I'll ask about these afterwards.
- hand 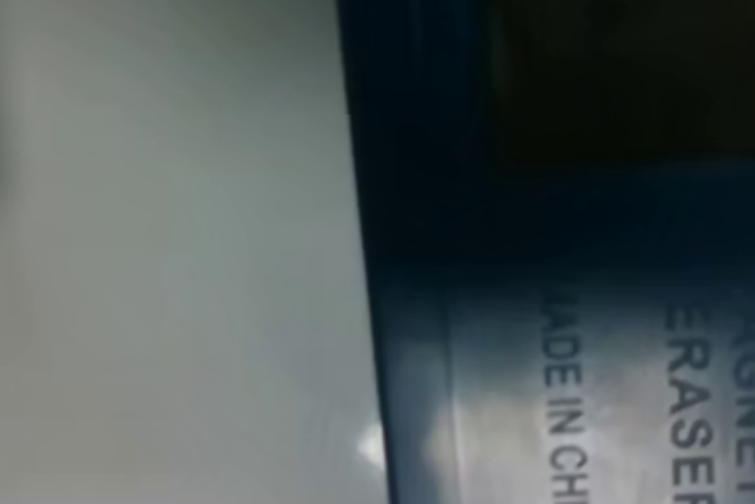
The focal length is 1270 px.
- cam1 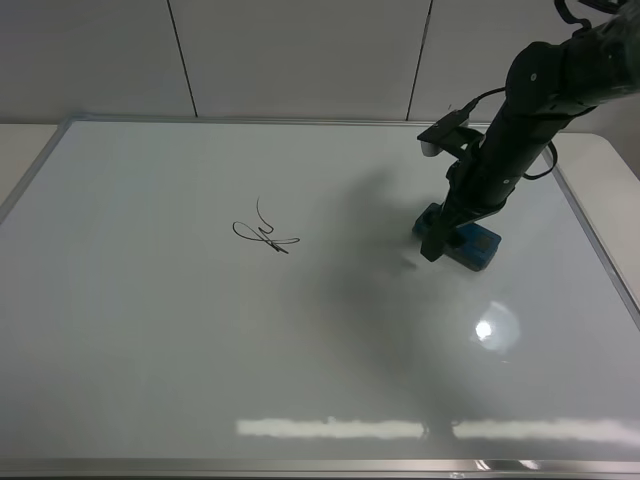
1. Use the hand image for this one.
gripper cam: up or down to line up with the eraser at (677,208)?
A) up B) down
A
